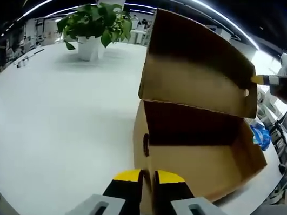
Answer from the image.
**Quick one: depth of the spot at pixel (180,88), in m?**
~0.195 m

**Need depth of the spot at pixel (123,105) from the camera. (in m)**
~0.289 m

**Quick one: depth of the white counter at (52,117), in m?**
~0.209 m

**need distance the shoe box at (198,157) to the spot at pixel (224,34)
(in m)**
~5.891 m

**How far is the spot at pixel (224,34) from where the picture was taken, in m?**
~3.353 m

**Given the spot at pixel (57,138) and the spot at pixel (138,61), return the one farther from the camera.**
the spot at pixel (138,61)

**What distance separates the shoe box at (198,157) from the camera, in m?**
~0.193 m

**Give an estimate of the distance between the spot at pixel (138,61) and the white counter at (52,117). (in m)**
~0.482 m

